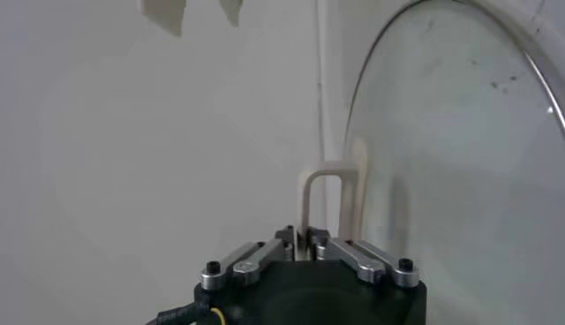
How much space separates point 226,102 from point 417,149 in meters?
0.45

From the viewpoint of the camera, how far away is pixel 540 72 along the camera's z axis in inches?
3.92

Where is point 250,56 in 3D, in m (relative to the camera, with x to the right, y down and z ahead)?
(-0.067, -0.208, 0.557)

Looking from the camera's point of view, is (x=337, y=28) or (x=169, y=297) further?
(x=169, y=297)

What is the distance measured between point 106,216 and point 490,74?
0.68 meters

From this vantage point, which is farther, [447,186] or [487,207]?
[447,186]

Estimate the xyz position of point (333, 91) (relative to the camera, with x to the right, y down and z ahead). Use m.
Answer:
(0.075, -0.115, 0.453)

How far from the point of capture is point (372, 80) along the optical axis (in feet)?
0.85

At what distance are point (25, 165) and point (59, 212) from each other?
0.11m

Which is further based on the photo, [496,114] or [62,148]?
[62,148]

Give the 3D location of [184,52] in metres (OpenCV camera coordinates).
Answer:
(-0.194, -0.215, 0.552)

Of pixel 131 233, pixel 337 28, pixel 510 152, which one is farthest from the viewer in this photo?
pixel 131 233

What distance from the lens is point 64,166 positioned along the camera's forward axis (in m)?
0.58

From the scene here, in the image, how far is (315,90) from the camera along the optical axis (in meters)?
0.57

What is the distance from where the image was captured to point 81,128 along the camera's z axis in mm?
570

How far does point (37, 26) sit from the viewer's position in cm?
53.7

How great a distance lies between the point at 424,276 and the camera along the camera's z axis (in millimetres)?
191

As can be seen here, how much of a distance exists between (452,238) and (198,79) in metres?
0.52

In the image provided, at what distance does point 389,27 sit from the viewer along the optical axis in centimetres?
21.7

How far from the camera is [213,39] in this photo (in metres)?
0.55

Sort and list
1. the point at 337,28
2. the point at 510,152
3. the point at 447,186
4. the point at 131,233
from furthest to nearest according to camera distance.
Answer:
the point at 131,233 → the point at 337,28 → the point at 447,186 → the point at 510,152

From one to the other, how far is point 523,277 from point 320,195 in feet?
1.63

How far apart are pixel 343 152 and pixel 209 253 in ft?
1.26
